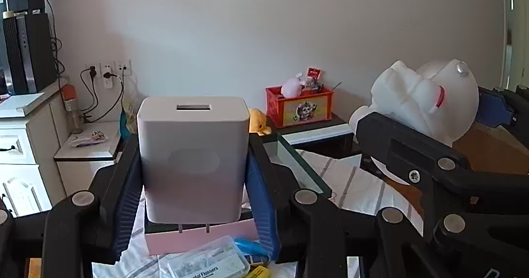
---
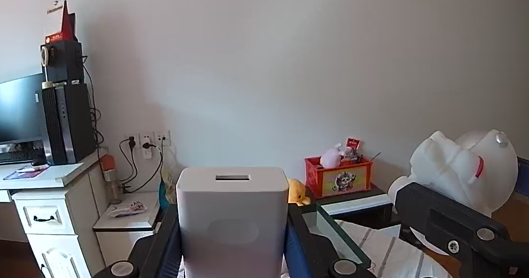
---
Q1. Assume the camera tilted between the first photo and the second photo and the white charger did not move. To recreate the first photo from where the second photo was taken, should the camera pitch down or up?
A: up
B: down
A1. B

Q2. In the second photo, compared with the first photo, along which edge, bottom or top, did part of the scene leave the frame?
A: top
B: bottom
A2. B

